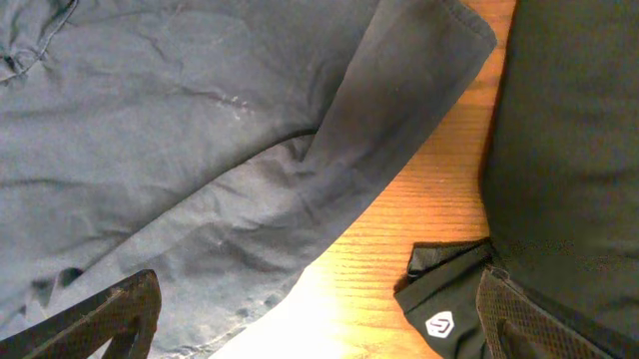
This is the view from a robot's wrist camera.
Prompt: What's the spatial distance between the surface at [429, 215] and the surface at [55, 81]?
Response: Approximately 27.7 cm

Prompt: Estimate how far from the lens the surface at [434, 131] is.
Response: Approximately 22.9 cm

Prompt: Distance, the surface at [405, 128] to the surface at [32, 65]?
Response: Approximately 26.2 cm

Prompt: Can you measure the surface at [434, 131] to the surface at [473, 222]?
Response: Approximately 7.1 cm

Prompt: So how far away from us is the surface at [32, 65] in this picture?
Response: Approximately 22.2 cm

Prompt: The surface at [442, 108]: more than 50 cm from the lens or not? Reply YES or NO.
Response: NO

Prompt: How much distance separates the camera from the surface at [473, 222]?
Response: Approximately 22.9 cm

